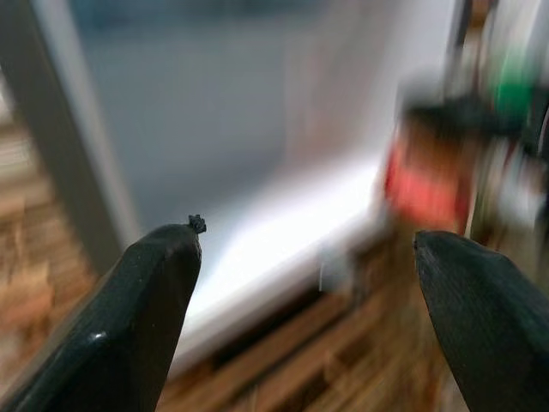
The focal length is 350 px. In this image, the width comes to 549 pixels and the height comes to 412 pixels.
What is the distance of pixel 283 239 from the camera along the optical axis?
0.38 m

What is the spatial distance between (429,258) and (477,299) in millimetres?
21

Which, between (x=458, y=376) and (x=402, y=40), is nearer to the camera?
(x=458, y=376)

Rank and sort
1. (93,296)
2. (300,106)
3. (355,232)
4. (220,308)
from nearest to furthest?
(93,296) → (220,308) → (355,232) → (300,106)

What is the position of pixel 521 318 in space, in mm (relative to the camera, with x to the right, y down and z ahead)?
(42, 20, 60)

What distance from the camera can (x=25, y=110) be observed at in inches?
5.87

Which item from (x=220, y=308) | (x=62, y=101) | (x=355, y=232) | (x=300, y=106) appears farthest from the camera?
(x=300, y=106)

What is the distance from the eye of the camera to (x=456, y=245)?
3.19 inches

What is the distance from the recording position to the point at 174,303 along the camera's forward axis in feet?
0.26

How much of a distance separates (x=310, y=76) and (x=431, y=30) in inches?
7.18

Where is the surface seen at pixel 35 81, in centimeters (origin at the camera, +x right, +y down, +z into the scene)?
(-10.3, -5.3, 14.8)

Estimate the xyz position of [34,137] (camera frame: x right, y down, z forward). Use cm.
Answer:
(-10.8, -3.0, 15.5)

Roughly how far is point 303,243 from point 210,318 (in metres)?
0.13

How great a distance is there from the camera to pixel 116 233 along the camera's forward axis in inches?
7.64

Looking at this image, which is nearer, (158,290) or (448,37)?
(158,290)

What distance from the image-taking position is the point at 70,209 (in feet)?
0.57

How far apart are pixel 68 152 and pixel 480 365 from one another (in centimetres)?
17.9

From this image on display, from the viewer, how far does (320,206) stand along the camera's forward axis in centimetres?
44.2

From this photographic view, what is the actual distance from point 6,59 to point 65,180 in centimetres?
5.5

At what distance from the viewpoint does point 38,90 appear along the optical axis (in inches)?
5.90

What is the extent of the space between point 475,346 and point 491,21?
0.39 m

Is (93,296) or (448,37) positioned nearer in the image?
(93,296)

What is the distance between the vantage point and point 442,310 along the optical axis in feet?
0.27
